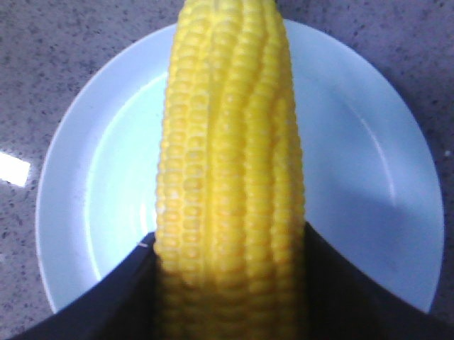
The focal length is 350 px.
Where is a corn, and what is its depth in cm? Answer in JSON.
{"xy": [230, 203], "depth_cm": 9.1}
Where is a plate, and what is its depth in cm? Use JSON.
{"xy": [374, 205], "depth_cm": 15.7}
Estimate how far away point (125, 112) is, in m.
0.191
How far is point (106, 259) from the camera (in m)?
0.185
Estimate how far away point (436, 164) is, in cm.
15.4
